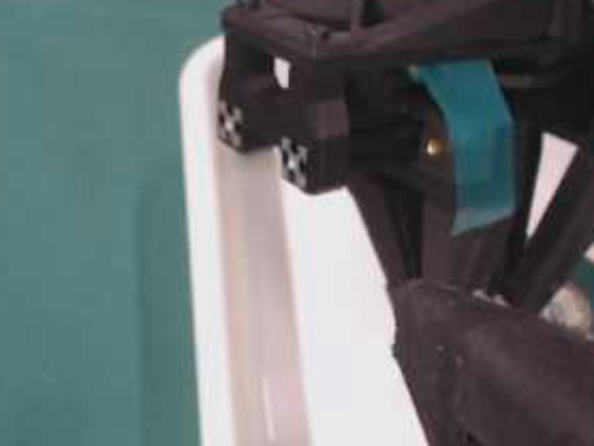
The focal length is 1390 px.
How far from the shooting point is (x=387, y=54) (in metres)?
0.31

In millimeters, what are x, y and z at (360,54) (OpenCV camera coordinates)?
(14, -37, 308)

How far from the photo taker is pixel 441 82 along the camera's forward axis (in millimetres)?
314

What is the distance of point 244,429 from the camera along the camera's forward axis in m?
0.39

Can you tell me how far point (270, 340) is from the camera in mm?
452

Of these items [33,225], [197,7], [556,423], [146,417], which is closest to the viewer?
[556,423]

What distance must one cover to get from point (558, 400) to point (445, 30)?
20.6 centimetres

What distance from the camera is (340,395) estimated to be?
17.50 inches

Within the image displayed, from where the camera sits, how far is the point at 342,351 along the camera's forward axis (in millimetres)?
457

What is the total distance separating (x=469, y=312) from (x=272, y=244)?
1.141 feet

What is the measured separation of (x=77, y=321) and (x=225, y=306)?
62 millimetres

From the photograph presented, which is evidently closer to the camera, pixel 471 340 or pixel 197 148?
pixel 471 340

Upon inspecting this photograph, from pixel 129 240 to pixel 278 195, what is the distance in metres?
0.06

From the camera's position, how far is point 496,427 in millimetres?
122

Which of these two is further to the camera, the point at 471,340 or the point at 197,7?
the point at 197,7

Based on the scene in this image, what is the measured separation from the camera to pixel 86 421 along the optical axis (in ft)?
1.38

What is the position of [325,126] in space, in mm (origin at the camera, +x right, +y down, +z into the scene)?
(7, -22, 325)

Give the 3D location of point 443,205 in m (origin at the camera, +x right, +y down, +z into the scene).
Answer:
(0.034, -0.004, 0.327)

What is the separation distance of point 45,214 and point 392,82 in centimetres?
18.4

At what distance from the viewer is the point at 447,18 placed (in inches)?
12.00

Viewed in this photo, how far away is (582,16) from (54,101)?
25.6cm

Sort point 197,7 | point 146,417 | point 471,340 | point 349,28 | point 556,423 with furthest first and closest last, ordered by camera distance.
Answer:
point 197,7, point 146,417, point 349,28, point 471,340, point 556,423
